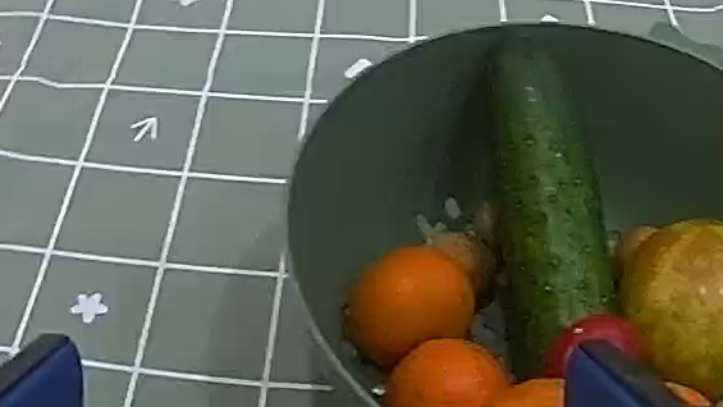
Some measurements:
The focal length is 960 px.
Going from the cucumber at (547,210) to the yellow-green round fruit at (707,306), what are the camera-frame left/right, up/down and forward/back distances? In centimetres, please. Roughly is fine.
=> right 5 centimetres / down 3 centimetres / back 3 centimetres
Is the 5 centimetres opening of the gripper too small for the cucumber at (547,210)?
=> no
